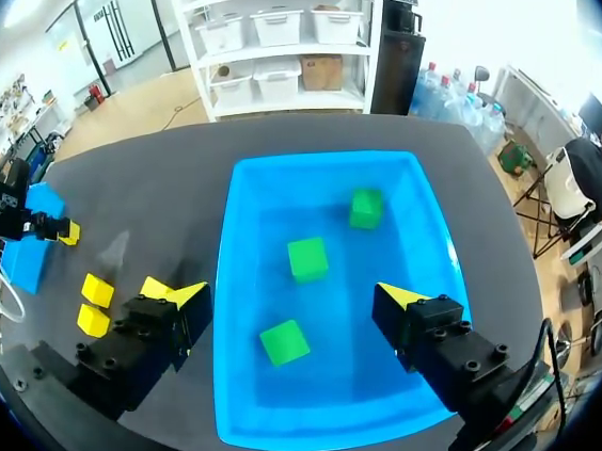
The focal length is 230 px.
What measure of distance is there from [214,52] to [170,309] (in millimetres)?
1493

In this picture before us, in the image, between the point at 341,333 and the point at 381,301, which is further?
the point at 341,333

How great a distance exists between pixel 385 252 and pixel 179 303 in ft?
0.621

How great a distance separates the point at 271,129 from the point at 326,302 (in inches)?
10.23

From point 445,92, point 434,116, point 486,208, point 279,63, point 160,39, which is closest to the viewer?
point 486,208

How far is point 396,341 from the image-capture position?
8.6cm

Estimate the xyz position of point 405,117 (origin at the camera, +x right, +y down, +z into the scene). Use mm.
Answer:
(181, -183, 327)

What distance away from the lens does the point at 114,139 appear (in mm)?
1675

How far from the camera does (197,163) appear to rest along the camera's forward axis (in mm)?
297

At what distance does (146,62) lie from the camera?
6.789ft

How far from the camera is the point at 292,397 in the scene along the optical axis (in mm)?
155

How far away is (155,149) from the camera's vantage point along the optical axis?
1.068 ft

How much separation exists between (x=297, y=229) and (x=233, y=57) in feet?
4.188

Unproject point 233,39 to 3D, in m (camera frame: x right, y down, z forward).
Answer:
(-0.400, -1.068, 0.934)

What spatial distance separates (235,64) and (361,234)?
141.4 cm

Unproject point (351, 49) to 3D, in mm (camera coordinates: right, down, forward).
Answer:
(289, -986, 963)

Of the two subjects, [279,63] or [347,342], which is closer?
[347,342]

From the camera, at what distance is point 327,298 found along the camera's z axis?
0.198 meters

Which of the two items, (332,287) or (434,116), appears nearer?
(332,287)

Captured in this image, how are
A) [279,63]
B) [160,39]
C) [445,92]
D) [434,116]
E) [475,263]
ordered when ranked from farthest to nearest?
[160,39] > [279,63] > [434,116] > [445,92] > [475,263]

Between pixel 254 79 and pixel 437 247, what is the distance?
4.698 ft

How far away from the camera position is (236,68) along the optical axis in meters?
1.105

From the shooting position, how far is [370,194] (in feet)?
0.692
